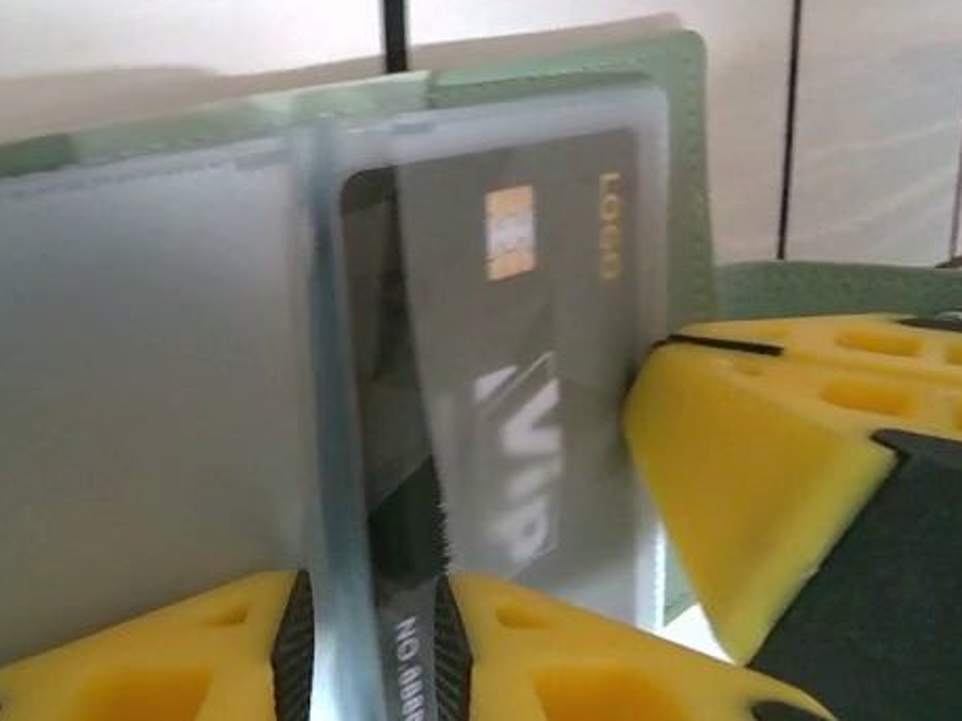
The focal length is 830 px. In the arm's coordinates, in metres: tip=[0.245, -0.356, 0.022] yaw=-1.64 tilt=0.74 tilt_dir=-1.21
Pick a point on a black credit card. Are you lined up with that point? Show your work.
Black credit card: at (514, 325)
Going straight down, the gripper lands at: (345, 592)
Offset right in the picture ≈ 0.027 m
Offset up in the picture ≈ 0.029 m
Picture right, in the arm's axes = (cos(yaw), sin(yaw)) = (cos(-1.64), sin(-1.64)) = (-0.069, -0.998)
Picture up, in the arm's axes = (-sin(yaw), cos(yaw)) = (0.998, -0.069)
Move = offset right × picture right + offset up × picture up = 0.027 × (-0.069, -0.998) + 0.029 × (0.998, -0.069) = (0.027, -0.029) m
New position = tip + move = (0.245, -0.356) + (0.027, -0.029) = (0.272, -0.385) m
Length of the move = √(0.027² + (-0.029)²) = 0.040 m
Lined up (within 0.02 m)? 0.040 ≥ 0.02, so no
